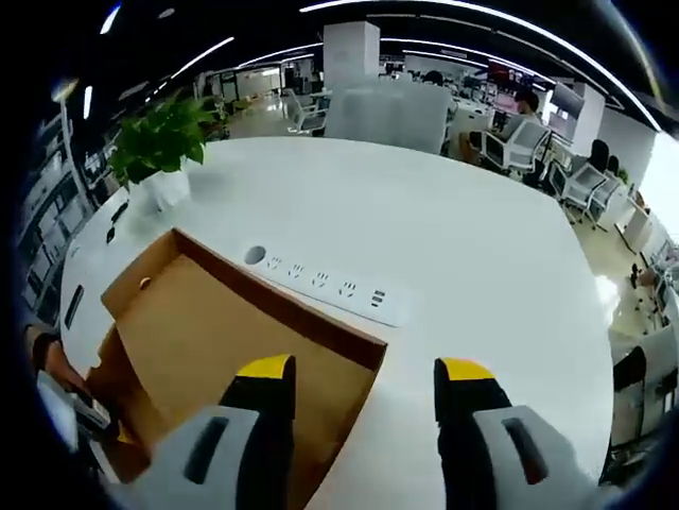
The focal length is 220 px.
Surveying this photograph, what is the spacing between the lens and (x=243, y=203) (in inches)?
17.87

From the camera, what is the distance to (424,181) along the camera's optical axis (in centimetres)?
51.3

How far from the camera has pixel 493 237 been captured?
14.77 inches

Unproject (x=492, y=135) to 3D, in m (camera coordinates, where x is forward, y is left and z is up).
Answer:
(1.586, -1.298, 1.157)

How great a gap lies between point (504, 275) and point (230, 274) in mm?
387

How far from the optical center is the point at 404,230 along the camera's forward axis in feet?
1.259

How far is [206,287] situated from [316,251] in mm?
182

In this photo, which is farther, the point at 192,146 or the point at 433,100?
the point at 433,100

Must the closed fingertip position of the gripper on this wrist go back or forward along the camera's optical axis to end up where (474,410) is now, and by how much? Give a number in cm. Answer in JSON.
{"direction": "back", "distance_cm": 7.0}

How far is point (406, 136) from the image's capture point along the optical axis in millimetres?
710

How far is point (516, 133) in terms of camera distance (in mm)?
1294

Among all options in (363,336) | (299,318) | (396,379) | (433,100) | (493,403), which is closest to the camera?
(493,403)

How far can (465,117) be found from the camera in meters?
1.892

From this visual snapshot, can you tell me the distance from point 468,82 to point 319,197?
13.518ft

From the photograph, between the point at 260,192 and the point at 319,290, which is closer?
the point at 319,290

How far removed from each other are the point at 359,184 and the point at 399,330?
0.352m

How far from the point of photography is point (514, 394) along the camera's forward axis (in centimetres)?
18.4

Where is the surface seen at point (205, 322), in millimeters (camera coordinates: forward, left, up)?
(175, 145, -62)

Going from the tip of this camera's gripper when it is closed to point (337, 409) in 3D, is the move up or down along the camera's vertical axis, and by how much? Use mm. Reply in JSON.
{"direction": "down", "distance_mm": 53}

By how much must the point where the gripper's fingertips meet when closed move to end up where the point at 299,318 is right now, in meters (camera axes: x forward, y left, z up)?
(0.040, 0.055, 0.008)

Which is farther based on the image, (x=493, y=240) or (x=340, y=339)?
(x=493, y=240)

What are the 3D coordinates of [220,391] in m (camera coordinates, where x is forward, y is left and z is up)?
(0.133, 0.109, -0.108)

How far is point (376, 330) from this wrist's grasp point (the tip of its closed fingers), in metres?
0.134

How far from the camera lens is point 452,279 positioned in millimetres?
308

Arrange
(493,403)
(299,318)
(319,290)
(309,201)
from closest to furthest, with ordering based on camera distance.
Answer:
1. (493,403)
2. (299,318)
3. (319,290)
4. (309,201)

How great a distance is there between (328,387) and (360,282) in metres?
0.175

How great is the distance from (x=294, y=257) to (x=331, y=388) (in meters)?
0.229
